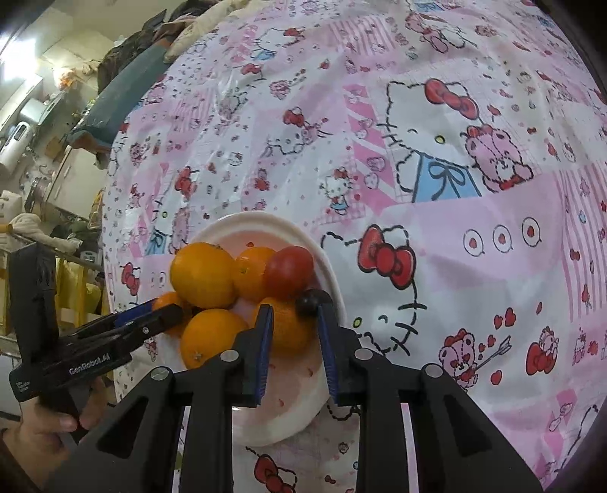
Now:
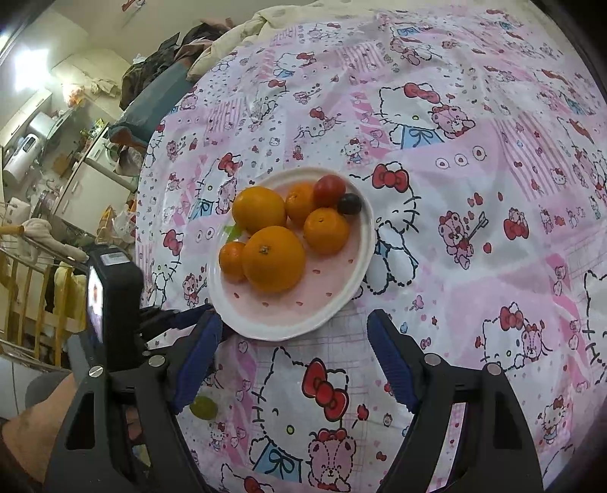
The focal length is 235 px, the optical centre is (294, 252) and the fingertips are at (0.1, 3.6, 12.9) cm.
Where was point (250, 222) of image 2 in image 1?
[189, 295]
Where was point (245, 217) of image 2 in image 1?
[183, 287]
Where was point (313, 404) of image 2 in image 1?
[263, 487]
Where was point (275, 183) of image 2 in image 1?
[228, 229]
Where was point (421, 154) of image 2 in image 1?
[442, 217]
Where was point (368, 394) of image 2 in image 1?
out of view
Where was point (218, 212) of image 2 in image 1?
[171, 251]
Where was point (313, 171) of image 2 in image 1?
[274, 223]
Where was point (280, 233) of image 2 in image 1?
[218, 331]
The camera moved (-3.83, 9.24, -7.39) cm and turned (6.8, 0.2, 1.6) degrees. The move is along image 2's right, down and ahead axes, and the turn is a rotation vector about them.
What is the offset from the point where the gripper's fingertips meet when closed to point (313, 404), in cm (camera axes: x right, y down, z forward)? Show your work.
Match in image 1: (263, 487)
Lens distortion: too large to triangulate
Estimated depth: about 17.4 cm
Right of the camera: about 1.7 cm
Down from the camera: about 13.4 cm
From the fingertips = (right, down, depth) - fingertips = (1.7, 13.4, 17.4) - (0.1, 3.6, 12.9) = (1.6, 9.8, 4.5) cm
Between the fingers? no
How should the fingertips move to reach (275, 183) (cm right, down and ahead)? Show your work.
Match in image 1: (228, 229)
Lens distortion: small
Without the rotation = (228, 229) rotated by (-6.8, -0.2, -1.6) degrees = (227, 259)
Disparity in y = 259 - 183 = 76 px
Pixels from centre = 259 - 252 = 7 px
Depth = (focal length * move down - pixels from centre * move ahead) / disparity = (235 * 9.24 - 7 * (-7.39)) / 76 = (2171.4 - (-51.73)) / 76 = 2223.13 / 76 = 29.3 cm
Right of the camera: about -2.3 cm
Down from the camera: about -8.9 cm
From the fingertips = (right, down, depth) - fingertips = (-2.3, -8.9, 29.3) - (0.1, 3.6, 12.9) = (-2.4, -12.5, 16.4) cm
Between the fingers? no
